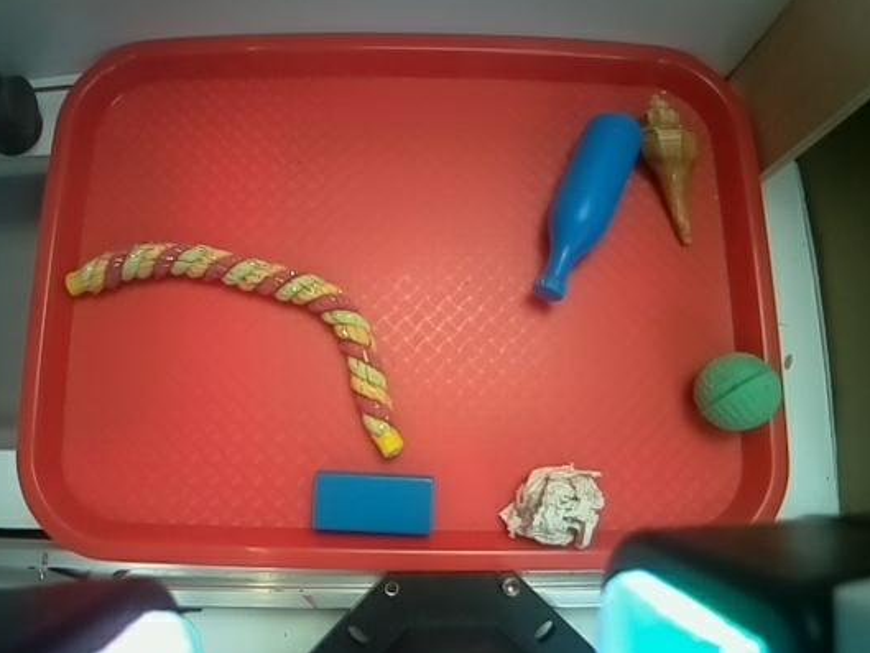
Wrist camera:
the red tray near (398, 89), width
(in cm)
approximately 40.8 centimetres
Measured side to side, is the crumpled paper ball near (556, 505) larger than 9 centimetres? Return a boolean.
false
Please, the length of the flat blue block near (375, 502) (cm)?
approximately 6.2 centimetres
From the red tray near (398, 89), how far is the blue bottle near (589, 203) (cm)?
approximately 13.4 centimetres
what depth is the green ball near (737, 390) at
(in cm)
approximately 26.7 centimetres
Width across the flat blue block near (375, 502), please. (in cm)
approximately 3.0 centimetres
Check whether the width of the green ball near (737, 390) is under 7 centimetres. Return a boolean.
true
